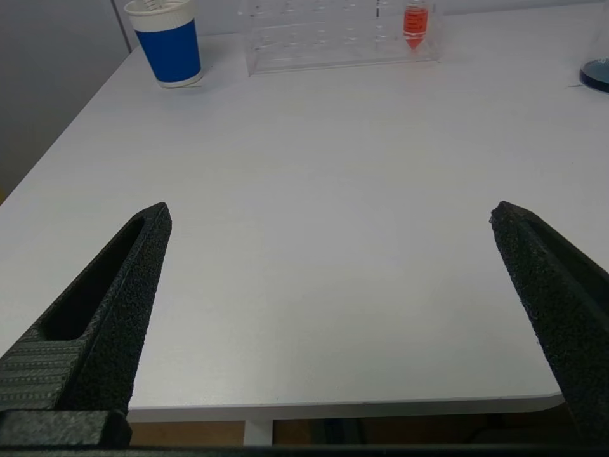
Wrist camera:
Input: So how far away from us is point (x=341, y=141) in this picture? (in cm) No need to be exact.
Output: 39 cm
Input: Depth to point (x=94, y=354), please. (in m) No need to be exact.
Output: 0.08 m
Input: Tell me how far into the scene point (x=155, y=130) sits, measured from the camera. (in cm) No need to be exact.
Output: 44 cm
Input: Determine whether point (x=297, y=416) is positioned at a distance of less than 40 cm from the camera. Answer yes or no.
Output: yes
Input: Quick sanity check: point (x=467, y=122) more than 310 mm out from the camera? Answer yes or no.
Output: yes
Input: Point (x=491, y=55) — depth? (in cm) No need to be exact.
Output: 52 cm
